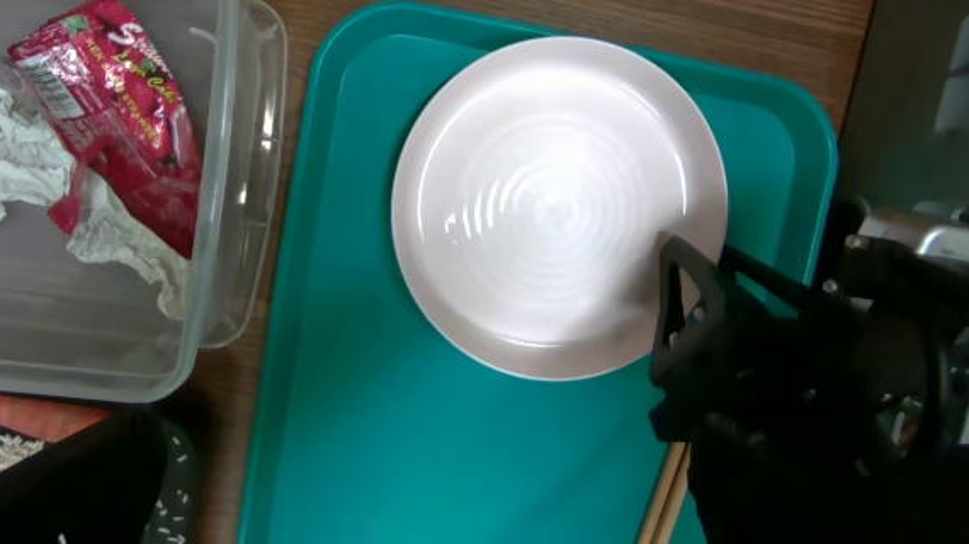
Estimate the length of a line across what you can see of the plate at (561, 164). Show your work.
Physical span ≈ 18.6 cm
Edges: (453, 342), (656, 66)
Span in the image = √((656 - 453)² + (342 - 66)²) = 343 px
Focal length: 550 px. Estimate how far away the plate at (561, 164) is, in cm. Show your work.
Depth = focal length · physical span / span in the image = 550 · 18.6 / 343 = 29.8 cm
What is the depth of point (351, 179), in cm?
31.1
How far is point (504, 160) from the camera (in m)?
0.311
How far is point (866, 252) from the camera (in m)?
0.198
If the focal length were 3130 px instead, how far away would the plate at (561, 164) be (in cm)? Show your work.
Depth = focal length · physical span / span in the image = 3130 · 18.6 / 343 = 169.7 cm
